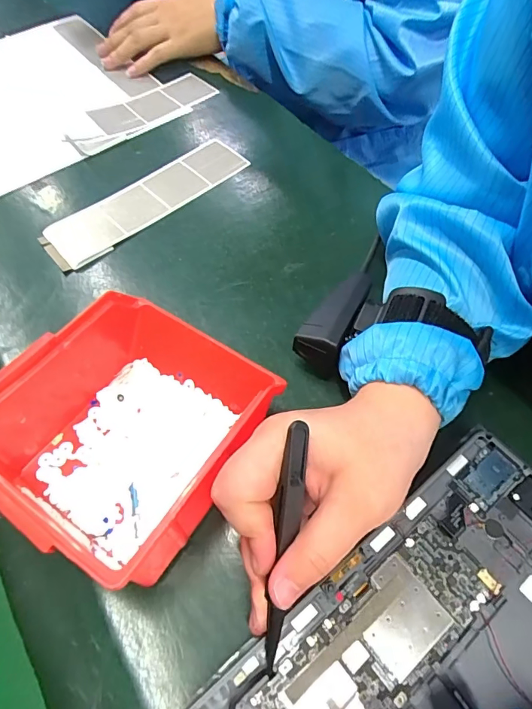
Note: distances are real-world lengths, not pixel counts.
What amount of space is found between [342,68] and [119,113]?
237mm

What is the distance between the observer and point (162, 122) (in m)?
0.44

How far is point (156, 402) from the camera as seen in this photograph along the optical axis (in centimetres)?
27.7

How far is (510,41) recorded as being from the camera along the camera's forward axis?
8.11 inches

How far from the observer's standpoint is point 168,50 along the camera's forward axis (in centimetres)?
48.0

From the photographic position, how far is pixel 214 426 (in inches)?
10.37

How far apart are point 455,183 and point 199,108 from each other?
0.32m

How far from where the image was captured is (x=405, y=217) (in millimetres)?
266

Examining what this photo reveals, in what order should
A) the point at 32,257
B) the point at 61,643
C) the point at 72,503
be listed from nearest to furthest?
1. the point at 61,643
2. the point at 72,503
3. the point at 32,257

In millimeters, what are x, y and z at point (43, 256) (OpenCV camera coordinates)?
(-186, -82, 356)

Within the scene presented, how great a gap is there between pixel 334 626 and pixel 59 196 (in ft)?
1.29

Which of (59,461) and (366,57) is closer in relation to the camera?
(59,461)

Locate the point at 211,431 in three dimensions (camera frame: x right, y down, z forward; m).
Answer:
(-0.033, 0.048, 0.262)

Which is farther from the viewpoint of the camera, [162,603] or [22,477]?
[22,477]

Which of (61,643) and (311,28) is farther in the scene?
(311,28)

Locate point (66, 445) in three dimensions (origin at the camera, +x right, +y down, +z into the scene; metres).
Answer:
(-0.125, 0.057, 0.266)

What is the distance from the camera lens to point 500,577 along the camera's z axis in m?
0.21

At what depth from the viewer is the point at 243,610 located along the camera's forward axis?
225 millimetres

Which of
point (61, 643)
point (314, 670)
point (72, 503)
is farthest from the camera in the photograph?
point (72, 503)

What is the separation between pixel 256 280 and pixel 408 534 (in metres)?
0.21

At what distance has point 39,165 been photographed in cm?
59.6

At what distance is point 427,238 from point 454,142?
5.5 cm

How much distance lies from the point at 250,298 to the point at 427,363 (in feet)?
0.51
